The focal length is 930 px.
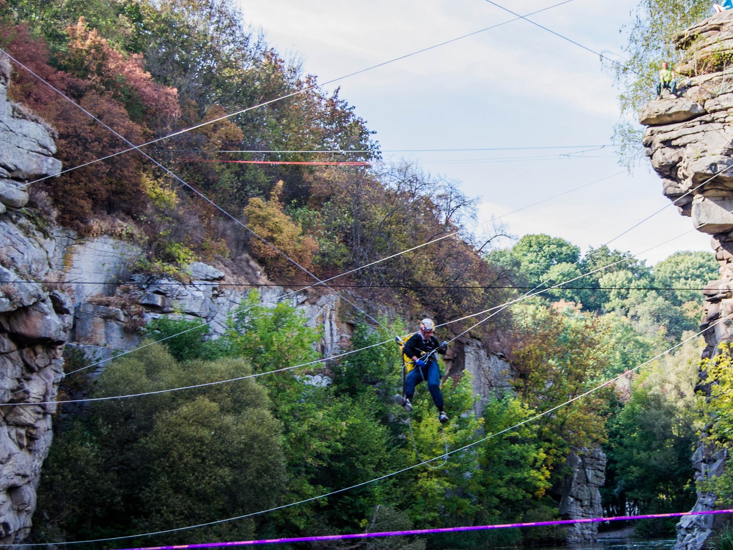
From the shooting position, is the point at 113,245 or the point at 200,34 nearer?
the point at 113,245

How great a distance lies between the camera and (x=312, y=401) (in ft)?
120

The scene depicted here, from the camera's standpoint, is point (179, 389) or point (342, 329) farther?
point (342, 329)

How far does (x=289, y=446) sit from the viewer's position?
3355 centimetres

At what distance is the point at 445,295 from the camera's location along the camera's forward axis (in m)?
48.0

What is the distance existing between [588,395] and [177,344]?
24.1 metres

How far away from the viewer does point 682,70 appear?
1147 inches

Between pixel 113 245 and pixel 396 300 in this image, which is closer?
pixel 113 245

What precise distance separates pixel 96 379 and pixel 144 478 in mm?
3838

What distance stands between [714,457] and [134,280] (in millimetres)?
21167

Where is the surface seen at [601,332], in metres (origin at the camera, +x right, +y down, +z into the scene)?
(12.94, 3.18, 50.70)

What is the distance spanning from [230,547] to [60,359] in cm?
802

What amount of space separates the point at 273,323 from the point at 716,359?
645 inches

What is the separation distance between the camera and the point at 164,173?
1541 inches

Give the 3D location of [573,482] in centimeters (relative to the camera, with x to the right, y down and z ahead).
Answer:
(1116, 1120, 4993)

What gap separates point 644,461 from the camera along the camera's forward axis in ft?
162

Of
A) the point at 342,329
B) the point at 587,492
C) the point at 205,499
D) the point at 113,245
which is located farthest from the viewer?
the point at 587,492

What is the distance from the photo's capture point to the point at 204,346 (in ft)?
113

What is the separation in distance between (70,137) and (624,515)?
137ft

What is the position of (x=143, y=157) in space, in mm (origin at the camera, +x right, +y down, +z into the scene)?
(-8968, -4730, 38212)

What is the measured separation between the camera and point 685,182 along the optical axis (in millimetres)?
27922

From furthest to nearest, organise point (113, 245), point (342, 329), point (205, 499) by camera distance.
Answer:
1. point (342, 329)
2. point (113, 245)
3. point (205, 499)

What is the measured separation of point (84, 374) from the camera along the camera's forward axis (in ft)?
102
